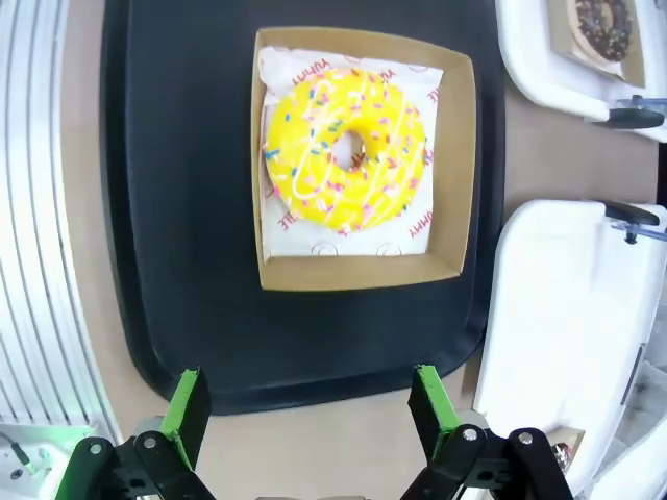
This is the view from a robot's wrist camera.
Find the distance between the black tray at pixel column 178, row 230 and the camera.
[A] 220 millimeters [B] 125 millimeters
A
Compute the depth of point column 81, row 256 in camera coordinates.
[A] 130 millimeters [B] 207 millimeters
B
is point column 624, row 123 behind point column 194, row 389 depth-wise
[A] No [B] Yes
B
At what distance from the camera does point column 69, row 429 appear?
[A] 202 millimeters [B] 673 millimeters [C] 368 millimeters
C
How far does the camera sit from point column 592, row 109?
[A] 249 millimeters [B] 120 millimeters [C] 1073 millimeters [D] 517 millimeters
A
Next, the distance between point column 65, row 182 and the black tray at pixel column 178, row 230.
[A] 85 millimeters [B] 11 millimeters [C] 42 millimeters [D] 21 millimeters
A
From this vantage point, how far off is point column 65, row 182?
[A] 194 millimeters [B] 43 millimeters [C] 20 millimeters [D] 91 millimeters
A
